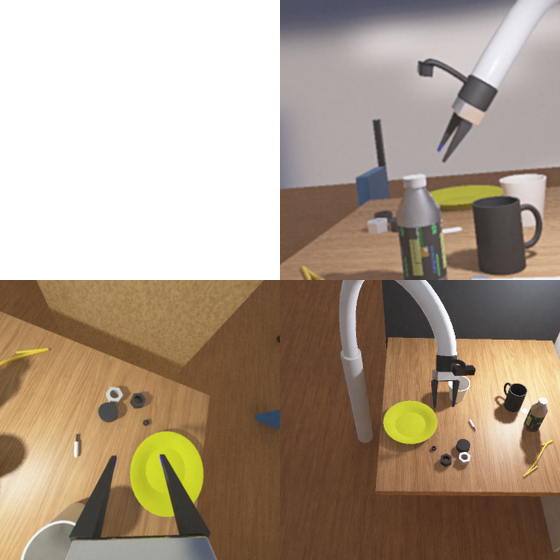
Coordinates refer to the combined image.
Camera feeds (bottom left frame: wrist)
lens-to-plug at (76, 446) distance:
25.9 centimeters.
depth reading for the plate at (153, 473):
29.3 centimeters.
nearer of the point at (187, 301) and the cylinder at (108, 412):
The cylinder at (108, 412).
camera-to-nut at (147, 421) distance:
31.8 centimeters.
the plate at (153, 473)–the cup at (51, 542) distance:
23.3 centimeters.
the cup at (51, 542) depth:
19.6 centimeters.
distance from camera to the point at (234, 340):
155.7 centimeters.
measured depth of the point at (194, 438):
35.0 centimeters.
